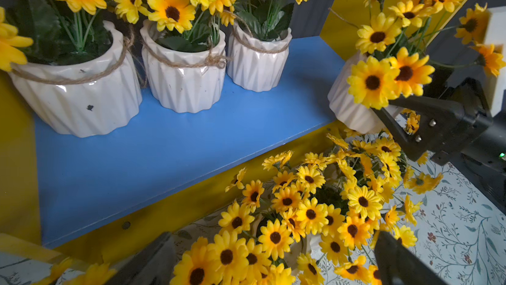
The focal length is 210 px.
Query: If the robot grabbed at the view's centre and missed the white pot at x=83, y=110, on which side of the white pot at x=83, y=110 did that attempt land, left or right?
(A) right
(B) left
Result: (A)
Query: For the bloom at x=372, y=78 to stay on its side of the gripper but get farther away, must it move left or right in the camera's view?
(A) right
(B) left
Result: (A)
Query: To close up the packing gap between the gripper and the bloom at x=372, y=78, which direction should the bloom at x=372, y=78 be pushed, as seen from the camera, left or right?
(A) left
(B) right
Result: (A)
